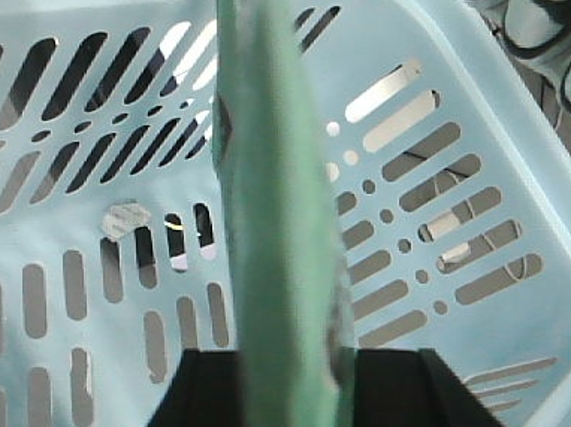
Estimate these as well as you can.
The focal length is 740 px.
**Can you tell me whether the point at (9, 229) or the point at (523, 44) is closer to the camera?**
The point at (523, 44)

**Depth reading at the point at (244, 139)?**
98 mm

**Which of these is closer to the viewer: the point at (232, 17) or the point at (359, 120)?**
The point at (232, 17)

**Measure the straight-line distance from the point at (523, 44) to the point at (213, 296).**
209 mm

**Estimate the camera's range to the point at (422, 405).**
95 mm

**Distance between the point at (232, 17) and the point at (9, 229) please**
242 mm

